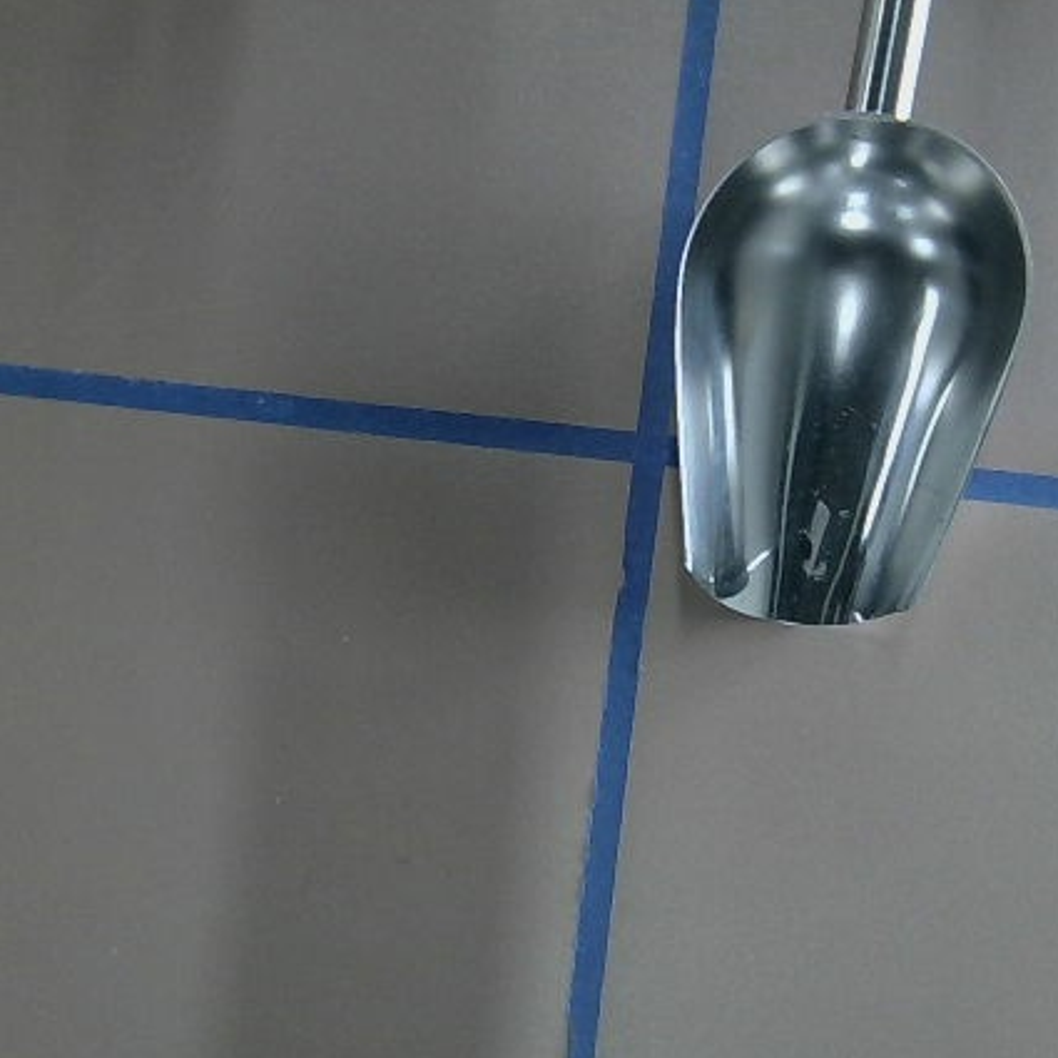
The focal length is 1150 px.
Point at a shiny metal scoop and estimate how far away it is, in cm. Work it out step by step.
Location: (860, 402)
Endpoints: (852, 63), (852, 623)
Span in pixels = 623 - 63 = 560 px
Real span ≈ 16.1 cm
Distance = focal length * real span / span in pixels = 1150 * 16.1 / 560 = 33.1 cm
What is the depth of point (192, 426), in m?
0.375
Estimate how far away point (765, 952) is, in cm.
35.9
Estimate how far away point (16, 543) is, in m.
0.377
